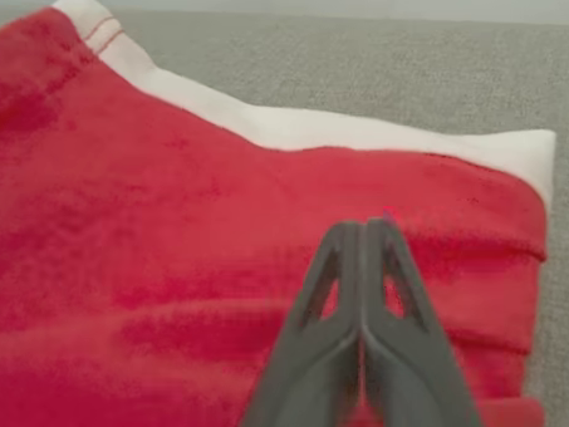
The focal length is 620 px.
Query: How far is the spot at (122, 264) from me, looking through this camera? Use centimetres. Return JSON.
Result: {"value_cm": 17.1}
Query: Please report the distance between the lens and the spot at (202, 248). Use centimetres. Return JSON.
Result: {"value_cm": 16.8}
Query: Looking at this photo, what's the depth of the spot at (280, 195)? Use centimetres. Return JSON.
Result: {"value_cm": 17.7}
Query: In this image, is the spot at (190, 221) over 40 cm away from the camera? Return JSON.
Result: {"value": false}
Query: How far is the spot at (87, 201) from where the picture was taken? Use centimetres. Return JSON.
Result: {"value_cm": 18.7}
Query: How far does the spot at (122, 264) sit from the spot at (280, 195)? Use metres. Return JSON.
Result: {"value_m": 0.046}
